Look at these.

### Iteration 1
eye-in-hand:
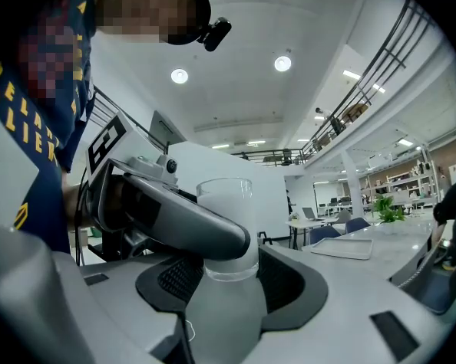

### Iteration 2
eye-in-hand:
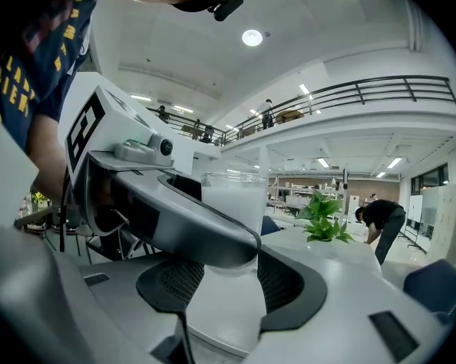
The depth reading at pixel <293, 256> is 0.43 m.
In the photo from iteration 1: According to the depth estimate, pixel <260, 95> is 4.77 m from the camera.
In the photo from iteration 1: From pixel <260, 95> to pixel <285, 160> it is 3.37 m.
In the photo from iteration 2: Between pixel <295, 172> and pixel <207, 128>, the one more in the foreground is pixel <295, 172>.
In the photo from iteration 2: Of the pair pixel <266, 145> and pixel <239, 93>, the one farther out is pixel <239, 93>.
